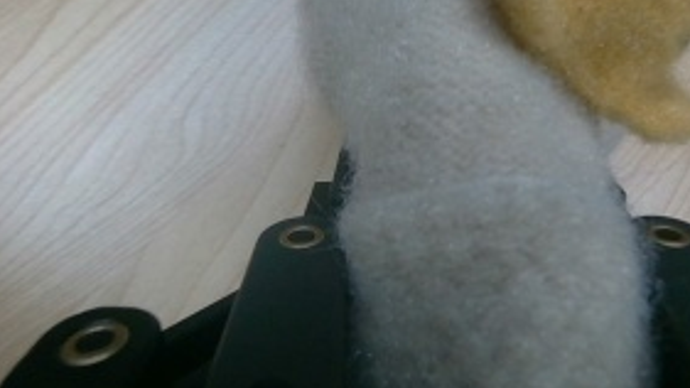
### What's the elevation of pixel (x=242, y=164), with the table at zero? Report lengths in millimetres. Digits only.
0

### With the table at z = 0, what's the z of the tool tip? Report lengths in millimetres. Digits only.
101

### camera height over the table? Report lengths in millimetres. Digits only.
207

